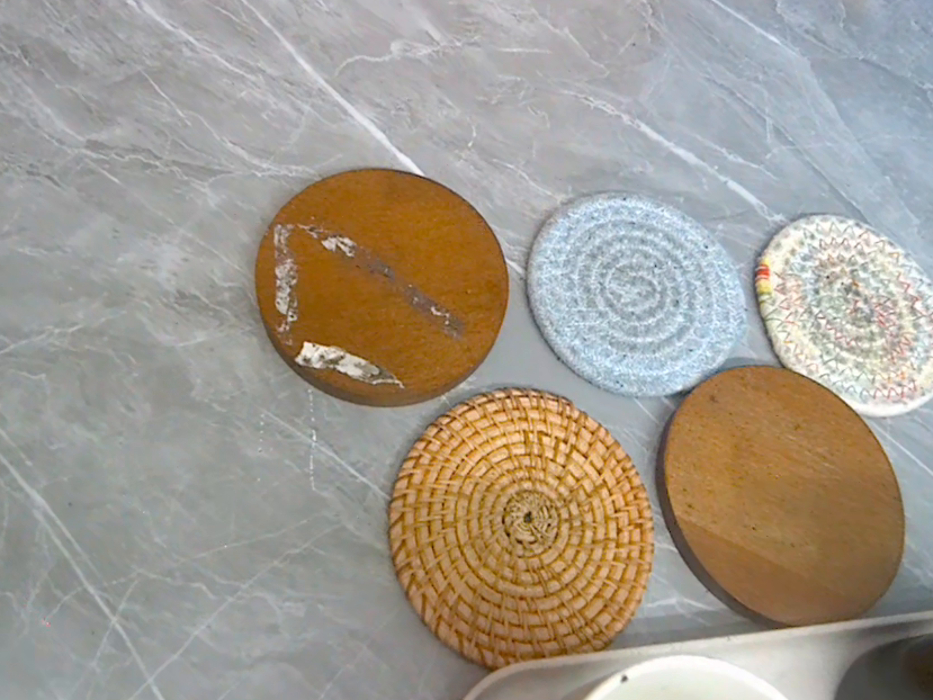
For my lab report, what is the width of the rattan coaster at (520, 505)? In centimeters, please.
10.7
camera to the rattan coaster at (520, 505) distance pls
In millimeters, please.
306
